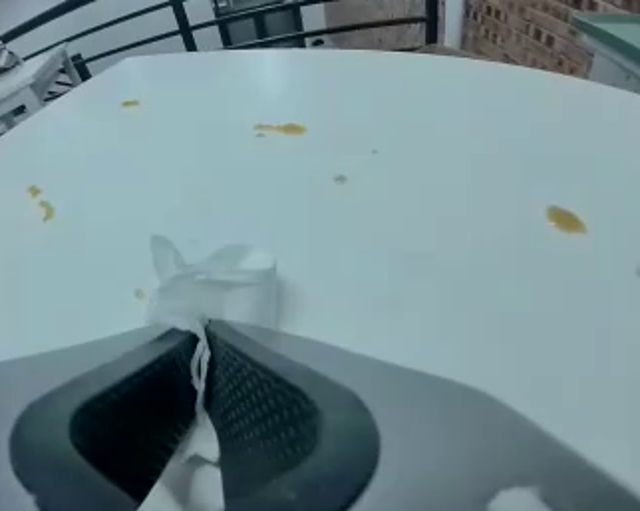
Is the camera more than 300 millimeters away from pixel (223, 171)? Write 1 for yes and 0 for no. 0
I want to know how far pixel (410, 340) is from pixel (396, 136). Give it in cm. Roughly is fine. 12 centimeters
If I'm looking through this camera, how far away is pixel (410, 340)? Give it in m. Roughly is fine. 0.11 meters
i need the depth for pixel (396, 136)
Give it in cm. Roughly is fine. 18 centimeters
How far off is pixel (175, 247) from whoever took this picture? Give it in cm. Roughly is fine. 14 centimeters
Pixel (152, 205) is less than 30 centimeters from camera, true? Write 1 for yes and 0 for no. 1
